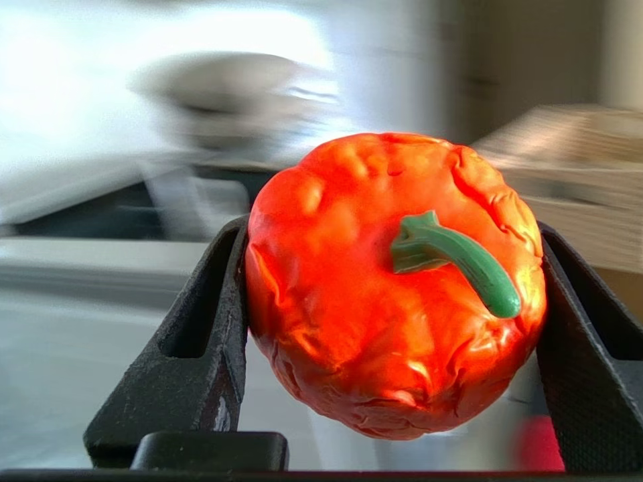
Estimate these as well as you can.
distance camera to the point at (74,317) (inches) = 16.5
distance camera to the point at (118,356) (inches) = 16.1
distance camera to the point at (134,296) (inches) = 15.3
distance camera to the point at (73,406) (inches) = 19.2
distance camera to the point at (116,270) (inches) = 15.4
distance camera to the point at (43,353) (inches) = 18.4
